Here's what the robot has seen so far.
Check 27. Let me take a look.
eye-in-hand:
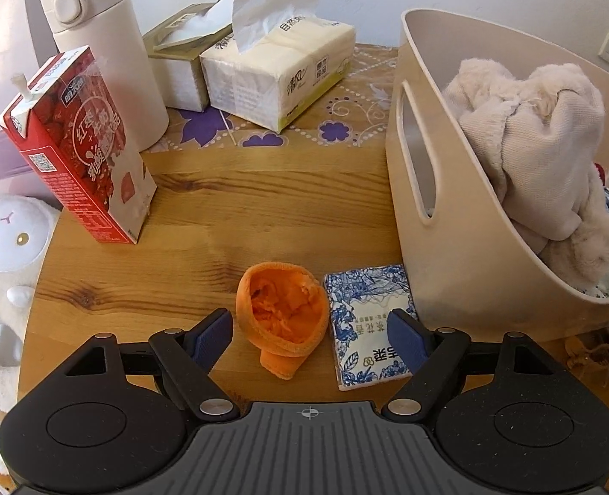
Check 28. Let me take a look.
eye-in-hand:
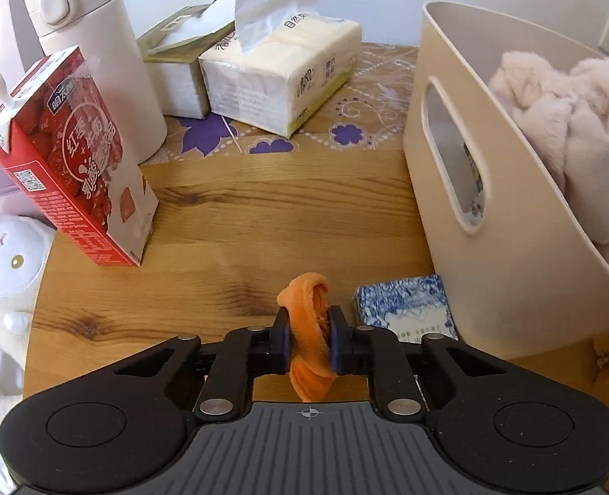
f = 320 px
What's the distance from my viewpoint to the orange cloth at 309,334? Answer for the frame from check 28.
~119 mm
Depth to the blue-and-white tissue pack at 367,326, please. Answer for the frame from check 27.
~161 mm
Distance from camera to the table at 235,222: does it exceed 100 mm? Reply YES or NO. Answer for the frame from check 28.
YES
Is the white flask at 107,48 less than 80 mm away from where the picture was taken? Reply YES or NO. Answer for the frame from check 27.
NO
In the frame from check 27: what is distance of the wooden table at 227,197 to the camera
~223 mm
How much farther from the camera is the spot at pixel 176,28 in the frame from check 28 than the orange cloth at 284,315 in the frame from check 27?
43 mm
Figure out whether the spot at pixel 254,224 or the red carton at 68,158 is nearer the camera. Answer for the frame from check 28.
the red carton at 68,158
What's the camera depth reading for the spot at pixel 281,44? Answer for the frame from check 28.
~195 mm
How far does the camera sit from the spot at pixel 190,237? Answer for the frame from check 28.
~197 mm
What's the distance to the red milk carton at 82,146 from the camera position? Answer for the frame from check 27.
~133 mm
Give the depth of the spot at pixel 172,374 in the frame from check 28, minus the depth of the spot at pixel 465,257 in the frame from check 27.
-30 mm
